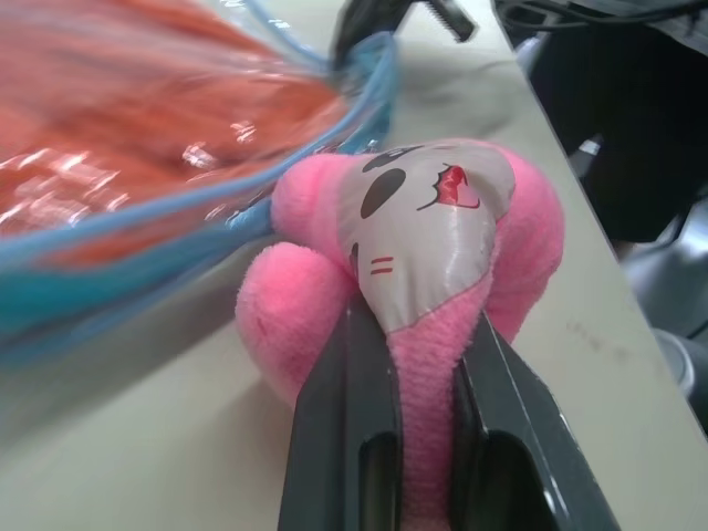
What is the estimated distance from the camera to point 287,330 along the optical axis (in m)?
0.085

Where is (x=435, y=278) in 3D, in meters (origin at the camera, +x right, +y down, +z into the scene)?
(0.012, 0.002, 0.065)

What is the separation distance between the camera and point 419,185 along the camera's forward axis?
0.256ft

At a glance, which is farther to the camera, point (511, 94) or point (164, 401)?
point (511, 94)

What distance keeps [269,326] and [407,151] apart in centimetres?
4.9

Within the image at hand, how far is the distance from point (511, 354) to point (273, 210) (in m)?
0.084

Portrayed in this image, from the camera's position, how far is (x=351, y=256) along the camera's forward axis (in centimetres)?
8.5

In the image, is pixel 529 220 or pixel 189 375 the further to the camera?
pixel 189 375

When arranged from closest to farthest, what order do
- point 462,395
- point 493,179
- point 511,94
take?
point 462,395, point 493,179, point 511,94

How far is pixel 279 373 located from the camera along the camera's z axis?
89 mm

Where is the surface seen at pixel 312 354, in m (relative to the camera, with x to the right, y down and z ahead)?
(-0.008, 0.017, 0.084)

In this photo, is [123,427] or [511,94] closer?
[123,427]

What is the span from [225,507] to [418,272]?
0.077 meters

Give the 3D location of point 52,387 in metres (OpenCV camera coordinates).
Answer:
(-0.077, 0.031, 0.111)

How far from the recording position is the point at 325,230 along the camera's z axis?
0.103 meters

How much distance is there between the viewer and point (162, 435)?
110 mm

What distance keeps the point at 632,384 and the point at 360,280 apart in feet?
0.443

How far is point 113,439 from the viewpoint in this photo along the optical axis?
0.351ft

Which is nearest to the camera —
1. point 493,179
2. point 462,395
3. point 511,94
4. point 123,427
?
point 462,395

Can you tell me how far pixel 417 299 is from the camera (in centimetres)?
6.5

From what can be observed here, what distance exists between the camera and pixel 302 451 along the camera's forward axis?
56mm

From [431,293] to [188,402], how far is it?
0.273 feet
